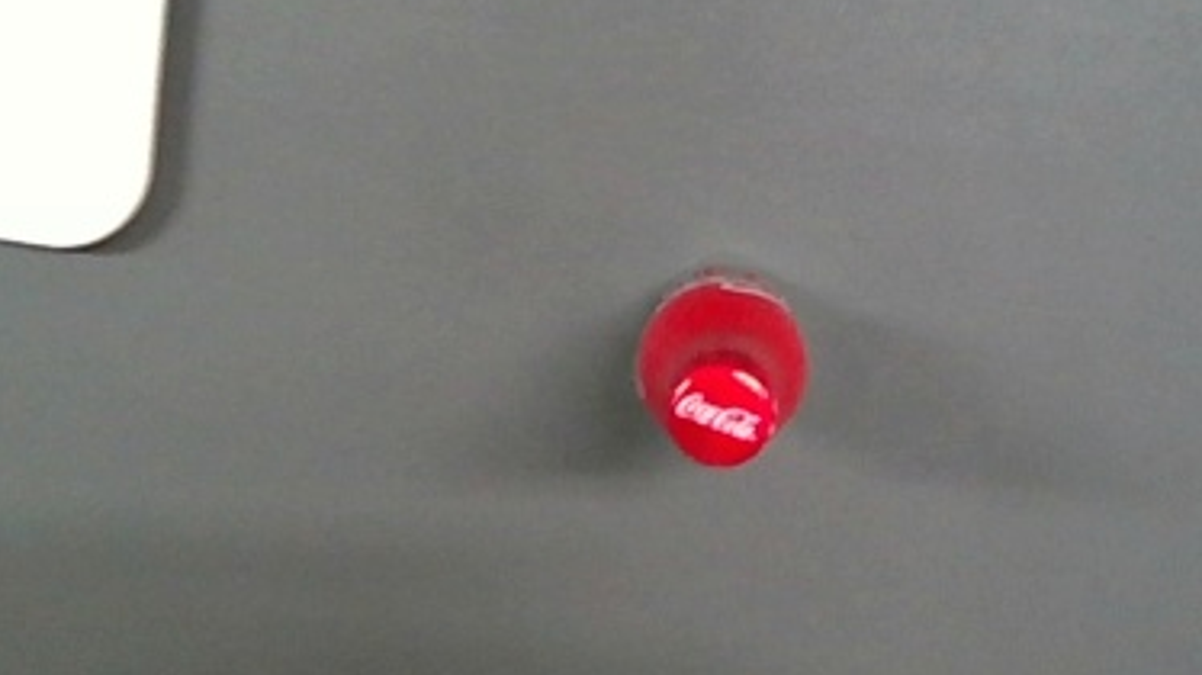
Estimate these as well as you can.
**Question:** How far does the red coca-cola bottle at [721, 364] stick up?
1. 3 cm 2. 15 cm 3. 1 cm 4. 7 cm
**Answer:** 2

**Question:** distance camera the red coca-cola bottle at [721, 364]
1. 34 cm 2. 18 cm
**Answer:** 1

